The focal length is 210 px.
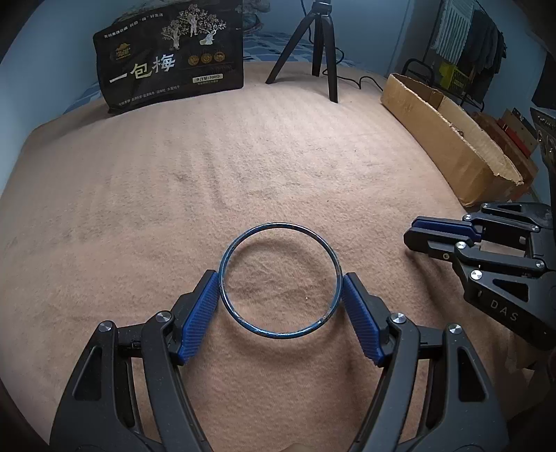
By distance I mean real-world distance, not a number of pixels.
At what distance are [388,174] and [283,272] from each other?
0.15 metres

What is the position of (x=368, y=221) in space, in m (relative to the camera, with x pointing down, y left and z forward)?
(0.001, -0.071, 0.160)

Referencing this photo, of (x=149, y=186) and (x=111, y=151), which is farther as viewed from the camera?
(x=111, y=151)

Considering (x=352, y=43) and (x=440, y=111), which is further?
(x=352, y=43)

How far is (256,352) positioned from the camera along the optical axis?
0.10m

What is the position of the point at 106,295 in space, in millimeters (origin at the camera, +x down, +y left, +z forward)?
(52, 117, 104)

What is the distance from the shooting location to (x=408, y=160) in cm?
22.1

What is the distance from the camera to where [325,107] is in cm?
27.4

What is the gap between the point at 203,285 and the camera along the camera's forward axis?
3.88 inches

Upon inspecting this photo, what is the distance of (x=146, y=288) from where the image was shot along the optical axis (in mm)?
113

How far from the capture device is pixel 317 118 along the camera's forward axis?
0.817ft

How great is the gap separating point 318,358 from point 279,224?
8.7 cm

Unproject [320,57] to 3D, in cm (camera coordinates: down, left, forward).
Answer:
(-32.1, -8.2, 33.1)

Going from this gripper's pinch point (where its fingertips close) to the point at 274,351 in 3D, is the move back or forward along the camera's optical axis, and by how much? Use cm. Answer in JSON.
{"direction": "back", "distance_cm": 2.9}

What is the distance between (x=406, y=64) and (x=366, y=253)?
6.791ft

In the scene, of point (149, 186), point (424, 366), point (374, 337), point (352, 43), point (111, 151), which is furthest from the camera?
point (352, 43)

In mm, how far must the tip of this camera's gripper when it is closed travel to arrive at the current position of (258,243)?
25

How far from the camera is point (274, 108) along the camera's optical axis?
0.26 metres

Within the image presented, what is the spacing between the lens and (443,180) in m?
0.21

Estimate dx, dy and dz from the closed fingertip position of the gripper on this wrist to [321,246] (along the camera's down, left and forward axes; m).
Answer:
(-0.018, -0.027, 0.001)

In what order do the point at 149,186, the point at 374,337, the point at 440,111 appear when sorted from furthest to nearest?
1. the point at 440,111
2. the point at 149,186
3. the point at 374,337

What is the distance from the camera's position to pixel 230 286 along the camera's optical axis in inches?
4.80

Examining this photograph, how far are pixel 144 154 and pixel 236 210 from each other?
129 mm

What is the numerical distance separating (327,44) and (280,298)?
359mm

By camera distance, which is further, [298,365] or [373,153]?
[373,153]

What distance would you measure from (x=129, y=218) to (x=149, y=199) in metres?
0.02

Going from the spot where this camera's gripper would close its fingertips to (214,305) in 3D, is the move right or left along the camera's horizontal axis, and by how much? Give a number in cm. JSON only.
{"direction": "left", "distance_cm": 3.5}
